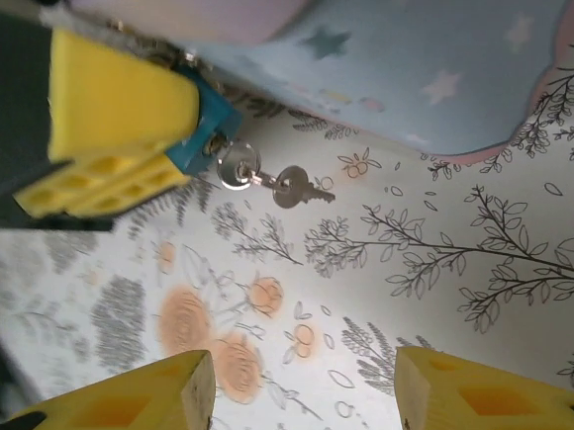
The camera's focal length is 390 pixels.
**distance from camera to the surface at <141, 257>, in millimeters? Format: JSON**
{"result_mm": 232}

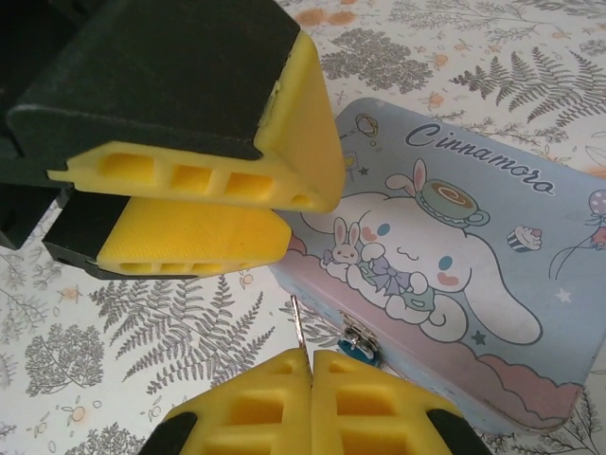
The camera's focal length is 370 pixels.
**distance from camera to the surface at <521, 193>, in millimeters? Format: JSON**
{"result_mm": 187}

